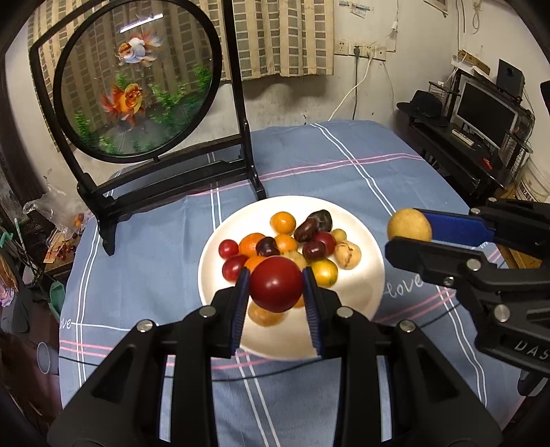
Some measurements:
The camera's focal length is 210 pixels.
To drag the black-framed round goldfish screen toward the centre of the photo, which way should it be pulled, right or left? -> right
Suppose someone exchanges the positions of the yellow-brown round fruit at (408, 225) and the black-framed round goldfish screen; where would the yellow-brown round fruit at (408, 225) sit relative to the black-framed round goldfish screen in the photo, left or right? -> left
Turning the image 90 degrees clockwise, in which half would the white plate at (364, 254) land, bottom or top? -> bottom
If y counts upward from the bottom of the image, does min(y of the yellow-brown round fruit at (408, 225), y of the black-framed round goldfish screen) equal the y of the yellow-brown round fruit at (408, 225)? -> yes
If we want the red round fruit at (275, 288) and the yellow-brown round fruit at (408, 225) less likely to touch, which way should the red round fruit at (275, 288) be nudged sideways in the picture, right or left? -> left
